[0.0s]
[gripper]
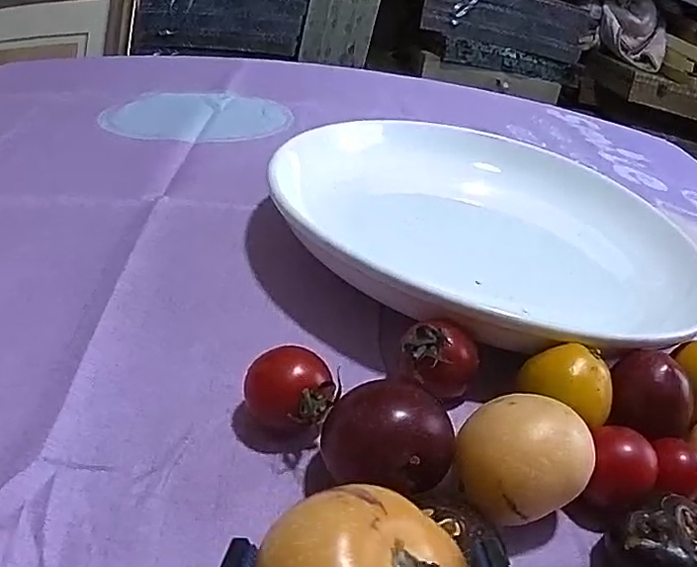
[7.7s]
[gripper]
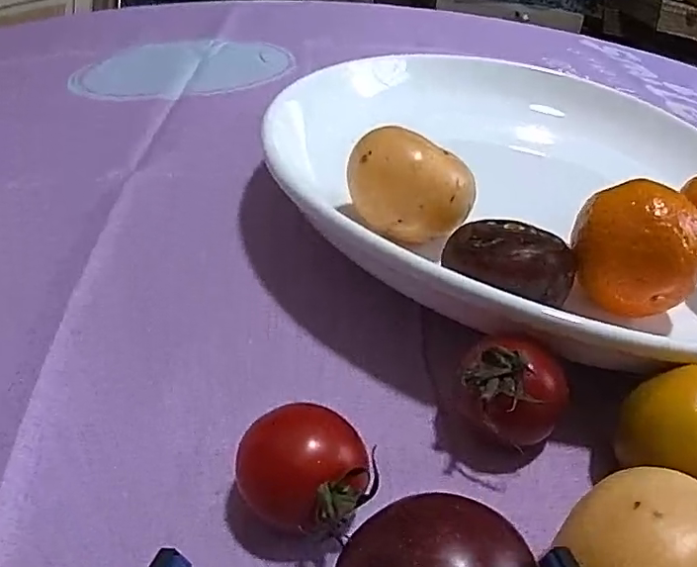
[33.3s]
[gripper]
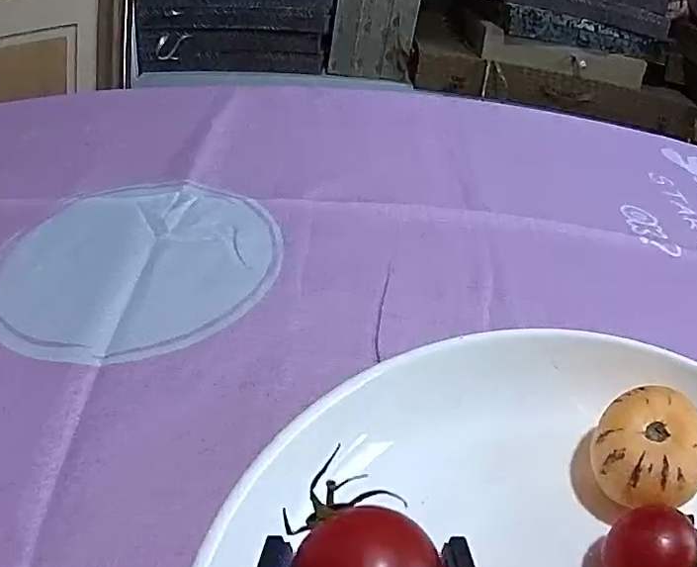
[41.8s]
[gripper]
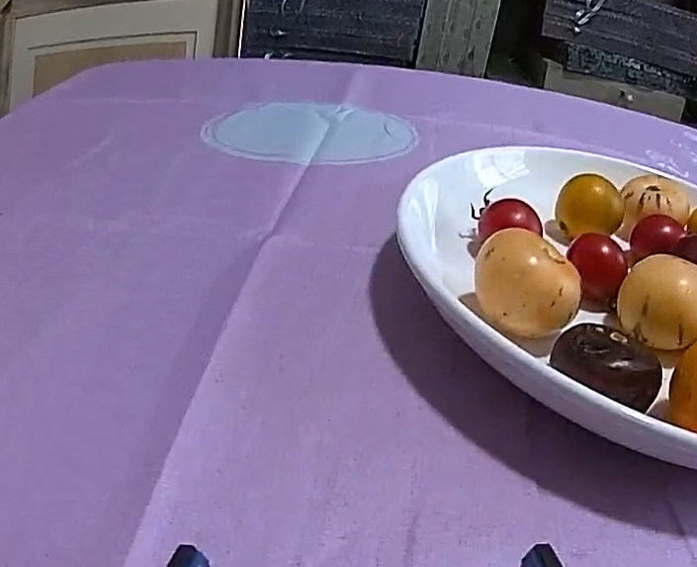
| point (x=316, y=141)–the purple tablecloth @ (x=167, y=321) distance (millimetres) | 237 |
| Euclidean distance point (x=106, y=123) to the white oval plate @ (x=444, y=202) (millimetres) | 325 |
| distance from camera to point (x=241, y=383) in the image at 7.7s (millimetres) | 174 |
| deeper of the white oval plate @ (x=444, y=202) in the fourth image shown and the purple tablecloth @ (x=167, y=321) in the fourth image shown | white oval plate |
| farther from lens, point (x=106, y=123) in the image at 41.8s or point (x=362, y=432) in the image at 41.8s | point (x=106, y=123) in the image at 41.8s |
